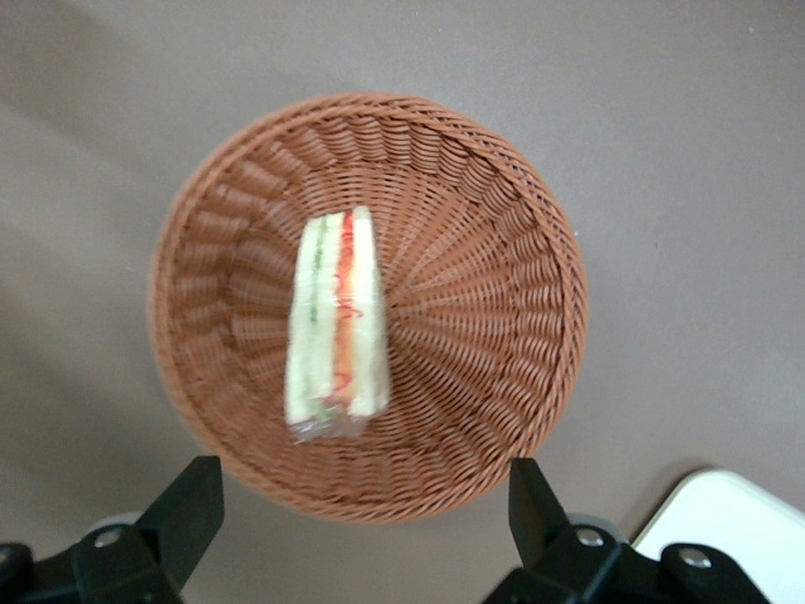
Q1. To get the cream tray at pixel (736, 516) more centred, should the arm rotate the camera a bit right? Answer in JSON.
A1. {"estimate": "yes"}

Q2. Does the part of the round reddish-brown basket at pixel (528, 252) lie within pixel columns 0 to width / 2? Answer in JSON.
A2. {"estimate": "no"}

